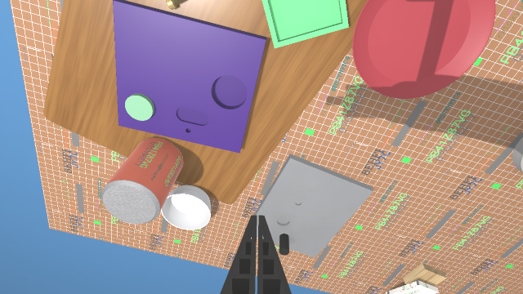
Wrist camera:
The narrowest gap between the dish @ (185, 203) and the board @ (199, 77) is 90 mm.
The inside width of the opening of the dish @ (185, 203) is 80 mm.
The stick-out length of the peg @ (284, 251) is 32 mm.
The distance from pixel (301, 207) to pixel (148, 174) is 248 mm.
